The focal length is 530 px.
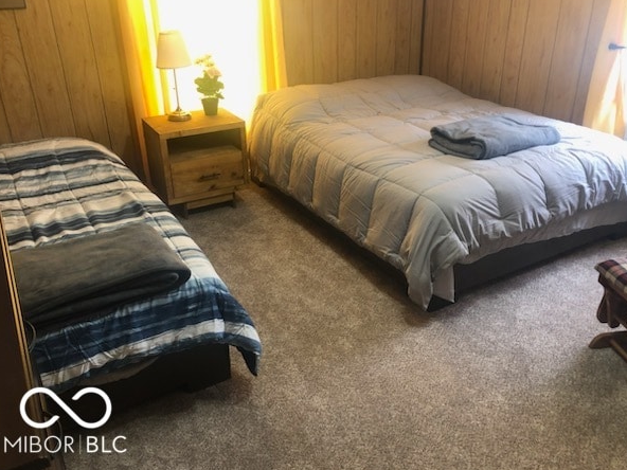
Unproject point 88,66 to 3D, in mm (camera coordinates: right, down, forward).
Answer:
(-1346, -1011, 3148)

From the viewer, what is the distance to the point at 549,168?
247 centimetres

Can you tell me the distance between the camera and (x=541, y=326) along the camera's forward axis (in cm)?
224

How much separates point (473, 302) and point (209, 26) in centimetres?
236

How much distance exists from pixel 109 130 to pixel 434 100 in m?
2.16

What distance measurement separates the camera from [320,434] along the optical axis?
173 cm

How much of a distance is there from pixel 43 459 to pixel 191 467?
103 centimetres

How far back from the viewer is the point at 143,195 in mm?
2386

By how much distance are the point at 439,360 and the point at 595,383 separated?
0.55 m

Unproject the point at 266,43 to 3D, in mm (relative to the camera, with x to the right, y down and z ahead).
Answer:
(-321, -1299, 3582)

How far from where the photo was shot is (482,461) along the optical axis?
1631mm

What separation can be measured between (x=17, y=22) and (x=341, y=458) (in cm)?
282

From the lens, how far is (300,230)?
3115mm

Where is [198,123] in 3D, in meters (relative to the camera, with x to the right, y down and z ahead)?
(-0.70, -0.68, 3.20)

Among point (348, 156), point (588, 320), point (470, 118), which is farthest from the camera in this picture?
point (470, 118)

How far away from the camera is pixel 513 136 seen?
2.60 m

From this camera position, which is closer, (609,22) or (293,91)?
(609,22)

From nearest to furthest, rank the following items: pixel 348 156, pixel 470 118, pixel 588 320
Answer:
pixel 588 320 → pixel 348 156 → pixel 470 118

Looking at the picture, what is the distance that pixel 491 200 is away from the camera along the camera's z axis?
2.29 metres

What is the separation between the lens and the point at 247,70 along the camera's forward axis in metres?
3.60

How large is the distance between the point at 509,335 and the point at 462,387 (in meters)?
0.41

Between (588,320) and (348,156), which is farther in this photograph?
(348,156)
